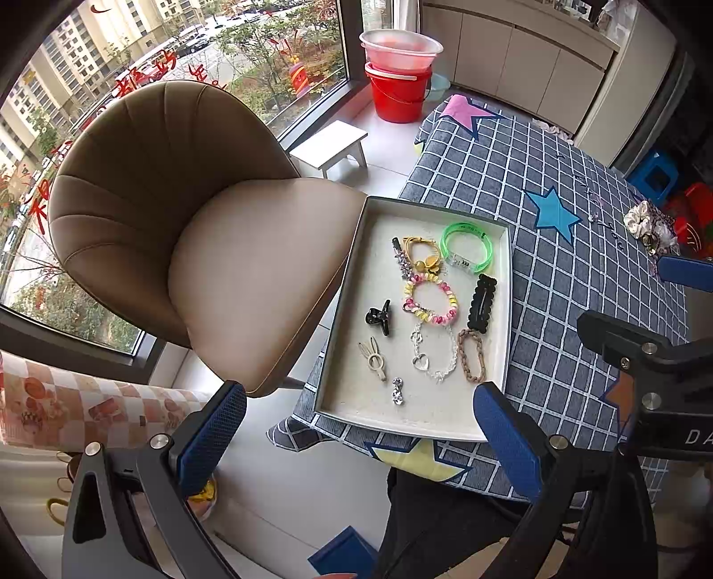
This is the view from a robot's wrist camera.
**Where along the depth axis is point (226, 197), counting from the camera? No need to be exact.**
Around 60 cm

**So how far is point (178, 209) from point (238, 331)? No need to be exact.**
Around 37 cm

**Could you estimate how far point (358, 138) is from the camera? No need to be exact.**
Around 97 cm

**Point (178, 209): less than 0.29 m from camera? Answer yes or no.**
No

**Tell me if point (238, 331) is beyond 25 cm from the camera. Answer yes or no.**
Yes

